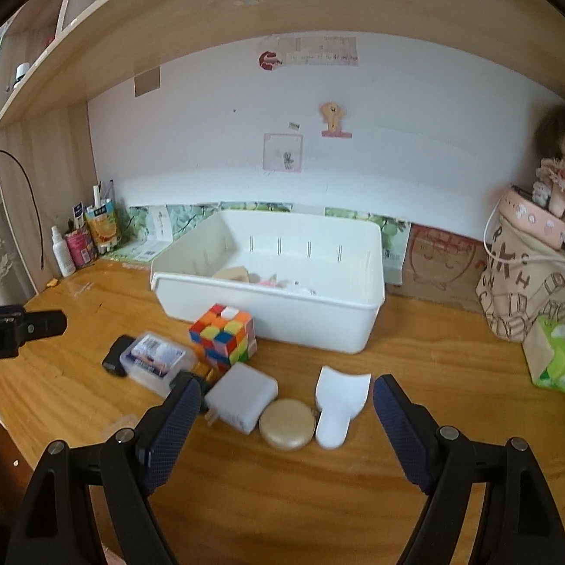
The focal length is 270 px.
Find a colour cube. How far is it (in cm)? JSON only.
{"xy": [222, 336], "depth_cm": 27.7}
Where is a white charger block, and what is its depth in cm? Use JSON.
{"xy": [244, 391], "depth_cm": 25.2}
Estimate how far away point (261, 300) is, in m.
0.30
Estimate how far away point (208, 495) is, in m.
0.19
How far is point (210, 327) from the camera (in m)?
0.29
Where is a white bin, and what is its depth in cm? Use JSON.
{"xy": [333, 257], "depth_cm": 49.9}
